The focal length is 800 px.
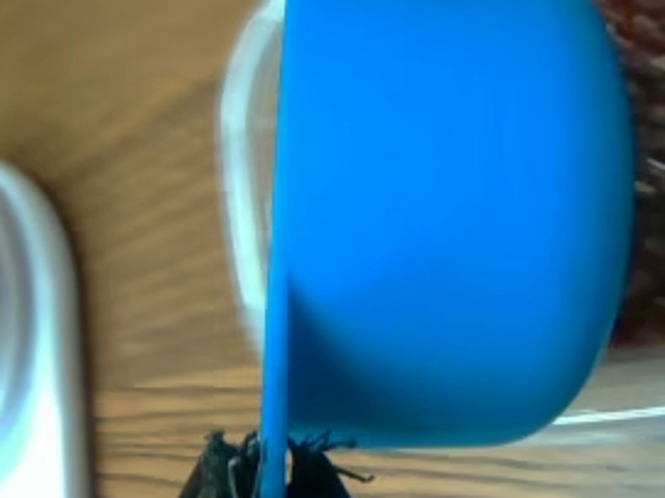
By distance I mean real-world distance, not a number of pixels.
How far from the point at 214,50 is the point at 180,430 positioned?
5.82 inches

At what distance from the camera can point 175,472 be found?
0.31 metres

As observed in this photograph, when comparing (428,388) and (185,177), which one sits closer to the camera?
(428,388)

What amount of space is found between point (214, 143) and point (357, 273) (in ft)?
0.72

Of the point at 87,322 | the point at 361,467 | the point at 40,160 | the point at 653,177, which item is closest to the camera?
the point at 653,177

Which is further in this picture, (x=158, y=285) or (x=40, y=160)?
(x=40, y=160)

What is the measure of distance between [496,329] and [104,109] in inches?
11.03

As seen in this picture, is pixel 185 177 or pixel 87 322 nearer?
pixel 185 177

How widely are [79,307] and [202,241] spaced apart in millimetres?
76

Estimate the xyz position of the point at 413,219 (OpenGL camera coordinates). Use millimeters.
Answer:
(9, 4, -95)

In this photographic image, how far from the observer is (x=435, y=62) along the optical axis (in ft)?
0.33

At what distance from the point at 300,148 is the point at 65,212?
0.28m

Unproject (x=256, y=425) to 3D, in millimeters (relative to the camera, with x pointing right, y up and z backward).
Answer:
(-28, -63, -287)

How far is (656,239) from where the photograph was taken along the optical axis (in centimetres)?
17.9

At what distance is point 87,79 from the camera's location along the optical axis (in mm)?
350

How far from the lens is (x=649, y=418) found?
0.21 metres

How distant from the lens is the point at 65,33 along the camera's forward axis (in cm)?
36.1

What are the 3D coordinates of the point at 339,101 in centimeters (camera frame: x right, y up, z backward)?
(0.1, 1.8, -9.5)

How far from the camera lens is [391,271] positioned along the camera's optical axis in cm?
9.5

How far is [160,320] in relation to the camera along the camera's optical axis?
31.5 centimetres

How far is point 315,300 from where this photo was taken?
9.4cm

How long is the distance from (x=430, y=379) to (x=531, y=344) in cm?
1.3

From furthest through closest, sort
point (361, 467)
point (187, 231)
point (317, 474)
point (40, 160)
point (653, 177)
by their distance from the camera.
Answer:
point (40, 160), point (187, 231), point (361, 467), point (653, 177), point (317, 474)
